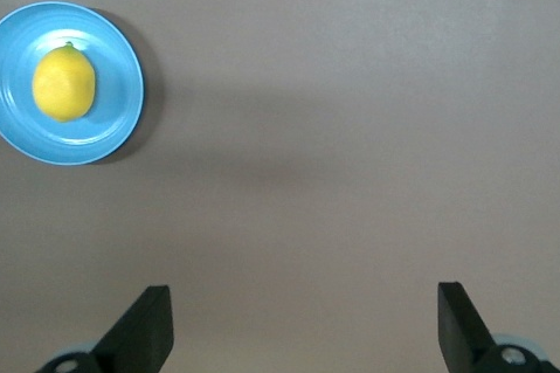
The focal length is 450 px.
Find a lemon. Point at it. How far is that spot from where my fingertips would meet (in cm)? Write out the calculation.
Where the fingertips would meet: pixel (306, 289), depth ~ 16.4 cm
Lemon: pixel (66, 84), depth ~ 50.4 cm
Forward = object depth - fingertip depth = 50.4 - 16.4 = 34.0 cm
Right of the fingertips ~ -29.2 cm
Down from the fingertips ~ -10.5 cm
Straight-line distance = sqrt(forward**2 + right**2 + down**2) = sqrt(34.0**2 + (-29.2)**2 + (-10.5)**2) = 46.0 cm
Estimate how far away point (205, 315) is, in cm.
61.8
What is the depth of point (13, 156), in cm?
58.0
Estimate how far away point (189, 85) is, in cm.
56.7
